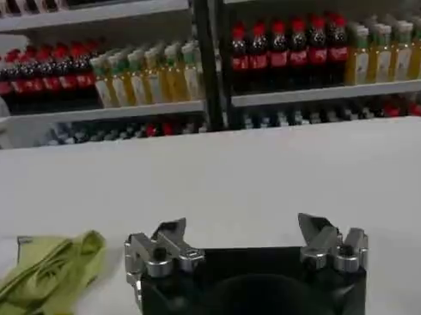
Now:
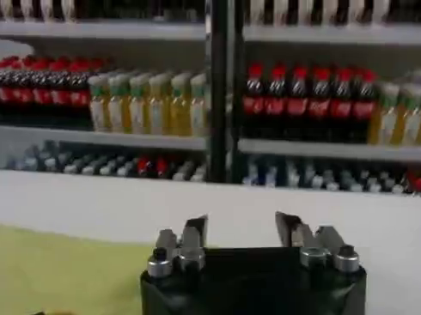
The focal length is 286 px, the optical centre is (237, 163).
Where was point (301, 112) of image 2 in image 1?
[283, 64]
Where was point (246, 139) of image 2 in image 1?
[237, 96]
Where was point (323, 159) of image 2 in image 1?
[309, 103]
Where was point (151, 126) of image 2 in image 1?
[152, 96]
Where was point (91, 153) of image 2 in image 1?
[103, 129]
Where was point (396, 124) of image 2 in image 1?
[369, 62]
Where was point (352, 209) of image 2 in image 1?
[319, 134]
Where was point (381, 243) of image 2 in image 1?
[336, 152]
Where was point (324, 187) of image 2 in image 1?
hidden
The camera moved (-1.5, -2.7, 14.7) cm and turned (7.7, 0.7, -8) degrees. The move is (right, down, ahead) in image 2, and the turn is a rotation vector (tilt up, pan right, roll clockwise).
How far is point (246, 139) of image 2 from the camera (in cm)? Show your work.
Match in image 1: (237, 96)
Lens distortion: small
Corrected for the turn = (237, 96) rotated by (-7.7, -0.7, 8) degrees = (240, 136)
Shift in x = 240 - 246 = -6 px, too small to triangulate
Depth by eye ≈ 95.1 cm
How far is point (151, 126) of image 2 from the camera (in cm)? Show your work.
Match in image 1: (152, 96)
Lens distortion: small
Corrected for the turn = (152, 96) rotated by (-7.7, -0.7, 8) degrees = (158, 124)
Shift in x = 158 - 151 = 7 px, too small to triangulate
Depth by eye ≈ 101.2 cm
